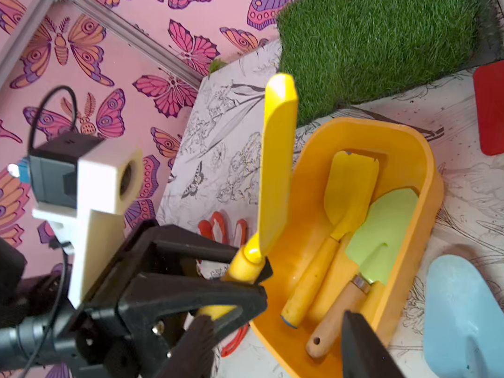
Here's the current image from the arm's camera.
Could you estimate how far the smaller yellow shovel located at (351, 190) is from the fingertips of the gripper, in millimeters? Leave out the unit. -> 295
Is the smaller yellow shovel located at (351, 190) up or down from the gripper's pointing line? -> down
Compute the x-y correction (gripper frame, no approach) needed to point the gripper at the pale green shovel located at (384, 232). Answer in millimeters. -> 113 right, 134 down
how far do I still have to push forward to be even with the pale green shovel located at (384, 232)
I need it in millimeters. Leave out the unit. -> 206
